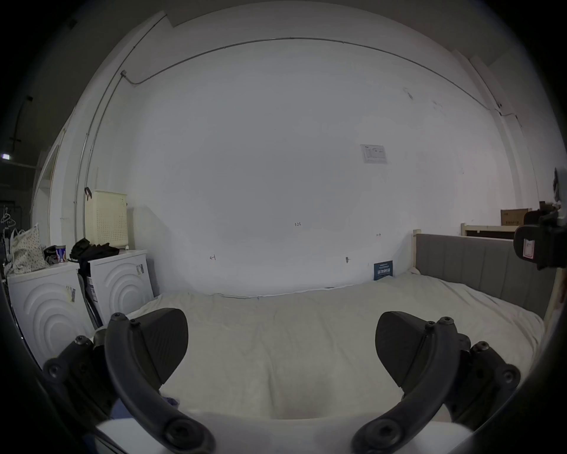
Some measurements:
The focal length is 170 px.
the point at 337,104 observed depth = 113.8 cm
Euclidean the point at 293,202–the point at 337,104 = 96.0 cm
Euclidean distance the point at 205,290 to the point at 358,226 = 126.8 cm
the point at 293,202 camera range = 116.0 cm
the point at 358,226 camera range = 115.3 cm
depth of the point at 423,230 = 113.7 cm
the point at 286,94 ↔ the point at 423,230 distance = 167.0 cm
the point at 205,290 depth (from camera) = 117.6 cm
